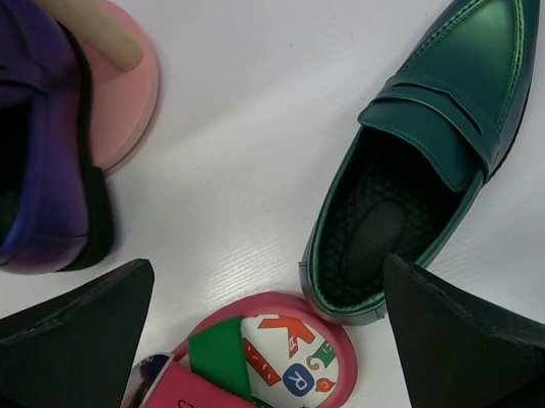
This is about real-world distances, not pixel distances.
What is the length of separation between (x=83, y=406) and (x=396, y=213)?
0.775 ft

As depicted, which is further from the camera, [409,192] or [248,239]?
[248,239]

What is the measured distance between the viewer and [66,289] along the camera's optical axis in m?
0.379

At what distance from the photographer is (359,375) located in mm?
310

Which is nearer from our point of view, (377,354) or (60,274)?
(377,354)

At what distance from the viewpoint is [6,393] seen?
71 mm

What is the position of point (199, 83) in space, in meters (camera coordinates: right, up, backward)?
(-0.068, 0.112, -0.378)

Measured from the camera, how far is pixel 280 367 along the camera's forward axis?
0.293 meters

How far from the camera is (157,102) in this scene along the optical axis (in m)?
0.385

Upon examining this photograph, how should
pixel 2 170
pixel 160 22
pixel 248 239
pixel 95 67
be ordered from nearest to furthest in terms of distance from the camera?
pixel 2 170 < pixel 248 239 < pixel 95 67 < pixel 160 22

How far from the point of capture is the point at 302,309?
300 mm

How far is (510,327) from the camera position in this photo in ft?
0.259

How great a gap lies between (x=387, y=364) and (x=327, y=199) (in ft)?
0.496

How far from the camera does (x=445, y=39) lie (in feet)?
0.921

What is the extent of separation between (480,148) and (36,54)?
0.329 meters

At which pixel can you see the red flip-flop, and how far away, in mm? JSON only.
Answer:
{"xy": [258, 375], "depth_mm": 296}

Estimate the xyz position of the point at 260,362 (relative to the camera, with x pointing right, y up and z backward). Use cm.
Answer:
(-0.9, -11.9, -29.7)

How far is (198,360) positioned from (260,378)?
0.157ft
